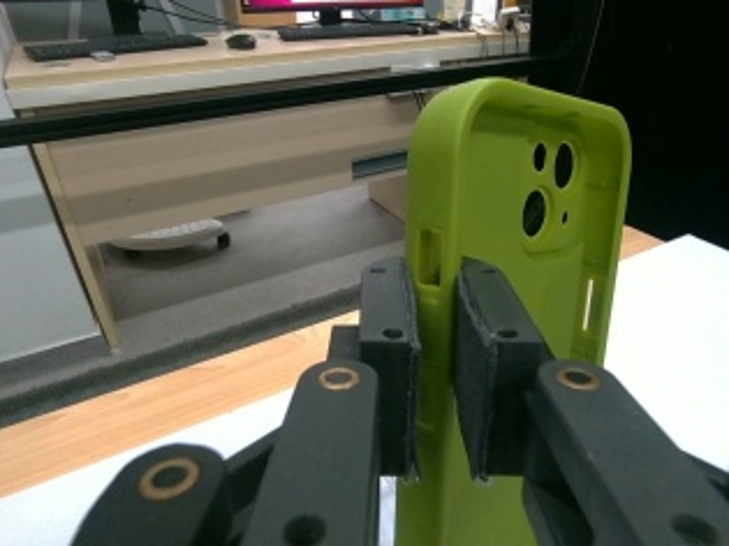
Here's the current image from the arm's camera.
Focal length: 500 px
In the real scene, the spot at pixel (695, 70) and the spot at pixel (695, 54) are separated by 0.04 metres, point to point.
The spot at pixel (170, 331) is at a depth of 1.51 metres.
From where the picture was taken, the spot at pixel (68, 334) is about 1.36 metres away.
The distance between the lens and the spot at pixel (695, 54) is 1.26 metres.
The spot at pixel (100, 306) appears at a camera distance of 1.37 metres.
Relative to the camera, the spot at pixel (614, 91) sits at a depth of 1.40 metres.
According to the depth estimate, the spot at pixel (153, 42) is 1.38 metres from the camera.
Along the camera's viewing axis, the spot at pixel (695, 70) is 1.27 metres out.
